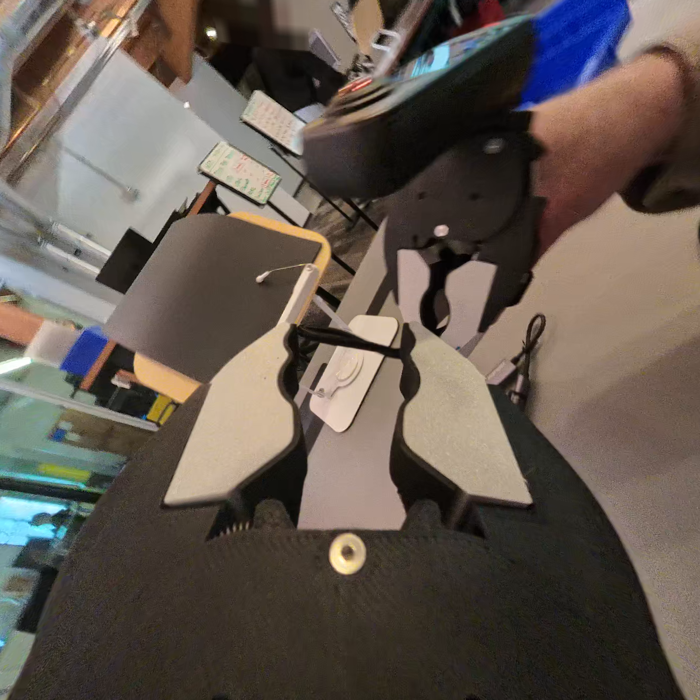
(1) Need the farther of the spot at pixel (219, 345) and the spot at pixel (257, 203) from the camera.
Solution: The spot at pixel (257, 203)
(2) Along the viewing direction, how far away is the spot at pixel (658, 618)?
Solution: Approx. 182 mm
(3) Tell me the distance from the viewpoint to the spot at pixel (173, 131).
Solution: Approx. 3848 mm
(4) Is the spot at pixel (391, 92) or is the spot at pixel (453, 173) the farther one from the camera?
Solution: The spot at pixel (453, 173)
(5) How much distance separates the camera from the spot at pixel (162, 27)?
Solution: Approx. 4772 mm
